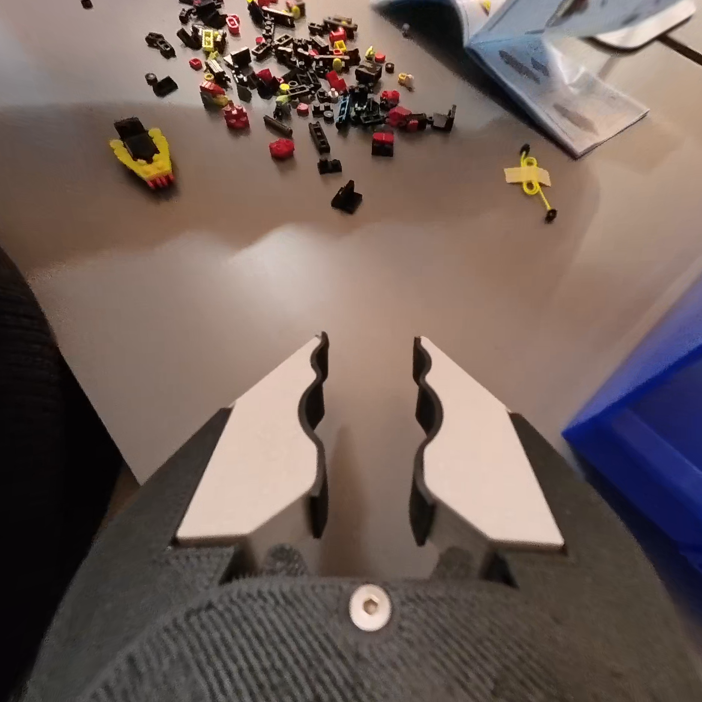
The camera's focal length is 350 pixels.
1. depth of pixel x=3, y=365
16.2 centimeters
2. What distance is pixel x=105, y=220 from the camera at?
22.7 centimeters
3. How far does pixel x=3, y=365 sit from pixel x=206, y=475?
15.0 centimeters
4. Guess how far pixel x=299, y=241 is from the lens.
22.4 centimeters
